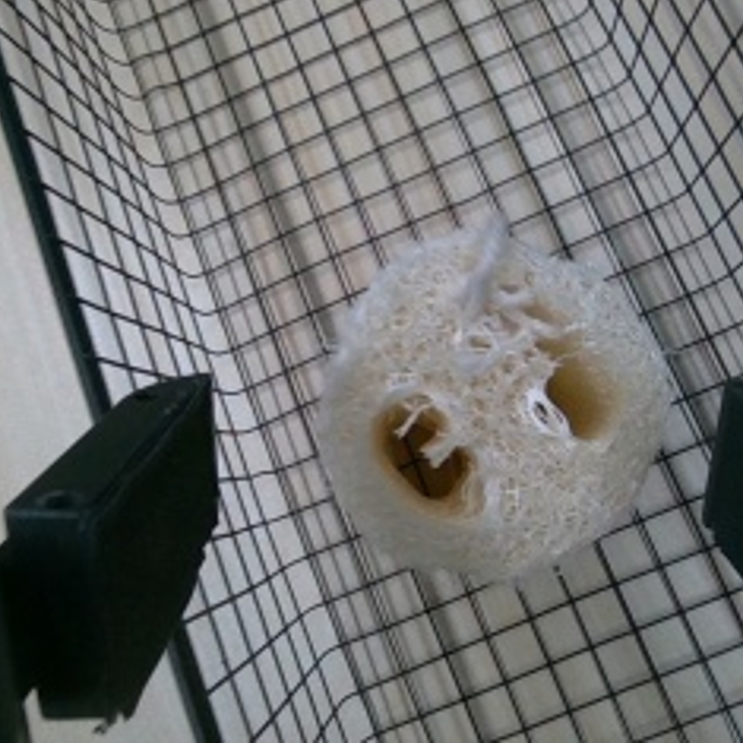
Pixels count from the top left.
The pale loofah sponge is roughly 58 millimetres across.
